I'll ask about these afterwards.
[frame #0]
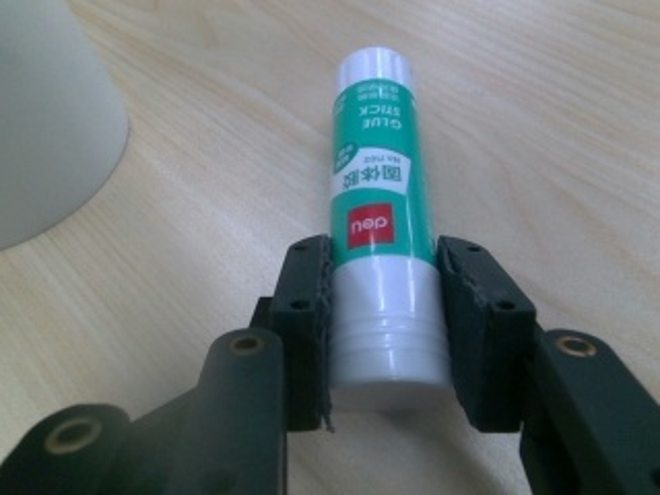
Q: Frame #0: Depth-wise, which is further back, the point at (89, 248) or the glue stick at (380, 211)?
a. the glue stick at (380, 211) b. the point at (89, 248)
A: b.
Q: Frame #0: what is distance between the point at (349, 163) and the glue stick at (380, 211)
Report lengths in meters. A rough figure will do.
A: 0.02 m
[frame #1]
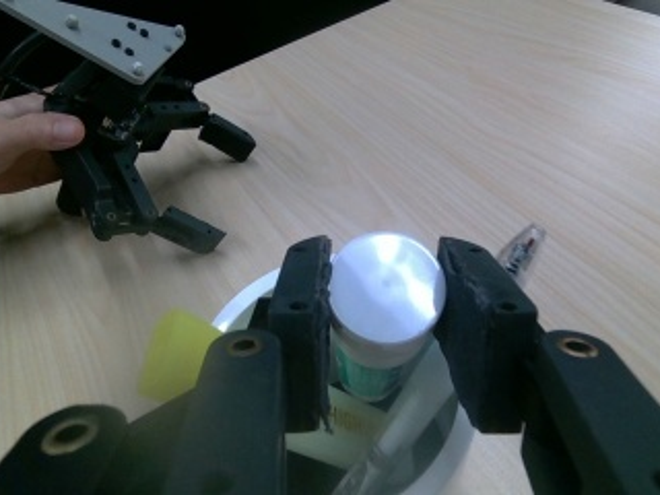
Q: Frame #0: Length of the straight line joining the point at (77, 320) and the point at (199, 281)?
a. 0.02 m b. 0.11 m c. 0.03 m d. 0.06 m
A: c.
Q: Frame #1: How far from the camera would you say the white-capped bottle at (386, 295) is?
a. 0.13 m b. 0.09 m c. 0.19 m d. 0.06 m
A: b.
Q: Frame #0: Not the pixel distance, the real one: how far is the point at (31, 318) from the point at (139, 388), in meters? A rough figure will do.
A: 0.04 m
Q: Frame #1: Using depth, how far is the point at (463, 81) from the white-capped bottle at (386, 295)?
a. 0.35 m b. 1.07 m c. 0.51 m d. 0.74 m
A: a.
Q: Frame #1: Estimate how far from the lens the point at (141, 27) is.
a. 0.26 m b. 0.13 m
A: a.
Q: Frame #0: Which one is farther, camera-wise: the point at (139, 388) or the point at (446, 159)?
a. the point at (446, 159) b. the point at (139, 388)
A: a.
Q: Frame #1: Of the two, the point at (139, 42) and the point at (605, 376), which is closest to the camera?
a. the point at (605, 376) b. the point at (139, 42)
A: a.
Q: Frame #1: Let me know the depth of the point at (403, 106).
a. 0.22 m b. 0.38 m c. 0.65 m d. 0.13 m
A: b.
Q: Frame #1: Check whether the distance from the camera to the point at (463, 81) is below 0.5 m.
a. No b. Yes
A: b.
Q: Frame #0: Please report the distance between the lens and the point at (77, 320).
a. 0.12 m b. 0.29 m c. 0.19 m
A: a.
